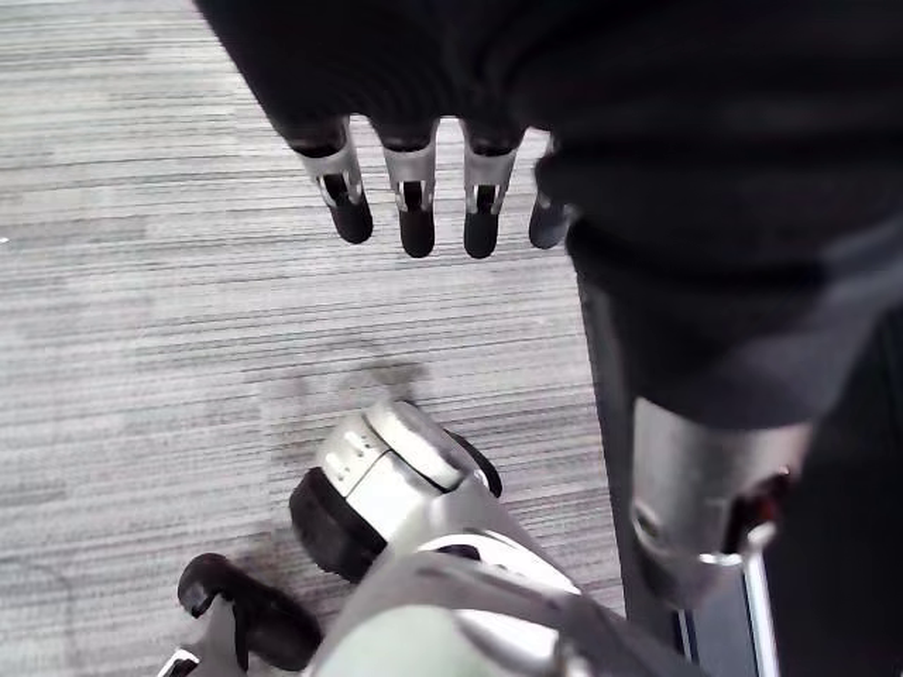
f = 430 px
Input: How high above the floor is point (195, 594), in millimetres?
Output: 66 millimeters
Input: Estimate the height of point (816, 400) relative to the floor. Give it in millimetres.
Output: 502 millimeters
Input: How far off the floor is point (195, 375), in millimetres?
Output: 0 millimeters
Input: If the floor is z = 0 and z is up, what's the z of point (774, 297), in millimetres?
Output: 513 millimeters
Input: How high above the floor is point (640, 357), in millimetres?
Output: 492 millimeters
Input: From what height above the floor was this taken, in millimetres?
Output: 565 millimeters
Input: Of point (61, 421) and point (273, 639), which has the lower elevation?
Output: Point (61, 421)
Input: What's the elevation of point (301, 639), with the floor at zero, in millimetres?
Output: 39 millimeters
